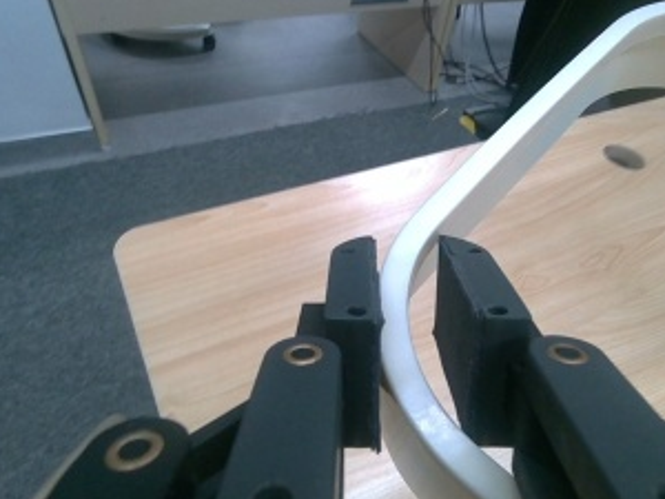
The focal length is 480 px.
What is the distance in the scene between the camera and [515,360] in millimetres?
74

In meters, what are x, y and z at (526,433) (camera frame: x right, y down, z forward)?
(0.029, 0.027, 0.069)

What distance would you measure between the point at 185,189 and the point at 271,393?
4.350 ft

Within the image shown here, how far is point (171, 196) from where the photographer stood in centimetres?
129.5

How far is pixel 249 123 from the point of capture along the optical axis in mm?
1557

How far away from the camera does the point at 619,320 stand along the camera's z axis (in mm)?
376

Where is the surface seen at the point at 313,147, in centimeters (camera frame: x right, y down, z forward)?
(-5.7, -31.7, 150.2)

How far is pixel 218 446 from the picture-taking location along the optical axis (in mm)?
67

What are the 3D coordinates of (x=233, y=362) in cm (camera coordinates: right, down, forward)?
(-6.5, 7.5, 32.4)

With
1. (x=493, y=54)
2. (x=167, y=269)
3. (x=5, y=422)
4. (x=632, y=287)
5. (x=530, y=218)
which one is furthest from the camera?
(x=493, y=54)

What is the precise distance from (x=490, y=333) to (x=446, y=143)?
5.234 feet

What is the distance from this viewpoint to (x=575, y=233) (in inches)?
17.42

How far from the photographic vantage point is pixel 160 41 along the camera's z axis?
73.35 inches

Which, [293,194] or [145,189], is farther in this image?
[145,189]

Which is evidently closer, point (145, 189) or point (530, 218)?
point (530, 218)

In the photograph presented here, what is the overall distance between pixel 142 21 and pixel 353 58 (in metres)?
0.894

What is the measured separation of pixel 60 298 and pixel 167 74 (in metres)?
0.974

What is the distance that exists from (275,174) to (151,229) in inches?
40.03

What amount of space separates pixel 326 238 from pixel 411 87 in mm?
1557

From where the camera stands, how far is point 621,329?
1.215 ft

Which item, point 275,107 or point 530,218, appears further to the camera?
point 275,107

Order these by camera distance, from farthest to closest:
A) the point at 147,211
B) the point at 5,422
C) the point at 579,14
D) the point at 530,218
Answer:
the point at 579,14 → the point at 147,211 → the point at 5,422 → the point at 530,218

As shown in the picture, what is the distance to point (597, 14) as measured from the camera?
4.308 ft
